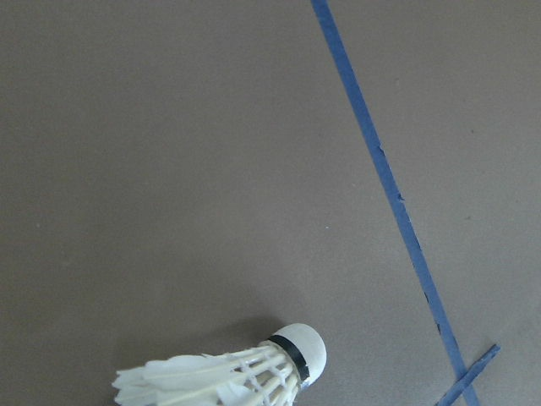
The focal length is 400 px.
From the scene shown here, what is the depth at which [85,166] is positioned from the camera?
0.164 m

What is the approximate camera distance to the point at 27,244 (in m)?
0.157

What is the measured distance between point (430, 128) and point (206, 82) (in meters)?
0.153

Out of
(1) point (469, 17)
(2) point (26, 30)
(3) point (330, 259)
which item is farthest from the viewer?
(1) point (469, 17)

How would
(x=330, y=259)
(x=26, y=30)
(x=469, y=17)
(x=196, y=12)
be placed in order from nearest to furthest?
(x=26, y=30)
(x=196, y=12)
(x=330, y=259)
(x=469, y=17)

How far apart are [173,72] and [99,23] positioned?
0.035m

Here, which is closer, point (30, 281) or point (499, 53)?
point (30, 281)

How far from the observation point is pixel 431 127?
0.853ft

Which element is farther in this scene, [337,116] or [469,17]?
[469,17]

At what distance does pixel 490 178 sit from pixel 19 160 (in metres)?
0.294

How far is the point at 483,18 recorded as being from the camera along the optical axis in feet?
0.936

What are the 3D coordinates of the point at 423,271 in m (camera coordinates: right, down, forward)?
(0.100, 0.040, 0.262)

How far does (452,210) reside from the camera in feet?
0.904

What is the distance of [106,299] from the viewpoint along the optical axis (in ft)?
0.554

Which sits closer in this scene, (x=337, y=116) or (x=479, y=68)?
(x=337, y=116)

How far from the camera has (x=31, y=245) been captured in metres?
0.157

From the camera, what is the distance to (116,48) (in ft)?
0.560

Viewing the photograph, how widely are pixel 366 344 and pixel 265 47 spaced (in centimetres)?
17.8

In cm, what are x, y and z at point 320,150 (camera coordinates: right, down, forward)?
(2.8, -3.3, 21.9)

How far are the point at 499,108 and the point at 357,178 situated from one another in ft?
0.480

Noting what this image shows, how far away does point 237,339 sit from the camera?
0.651 ft

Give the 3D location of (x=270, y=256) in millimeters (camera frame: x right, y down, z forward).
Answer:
(0, 24, 204)

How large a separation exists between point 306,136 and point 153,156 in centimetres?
8.2
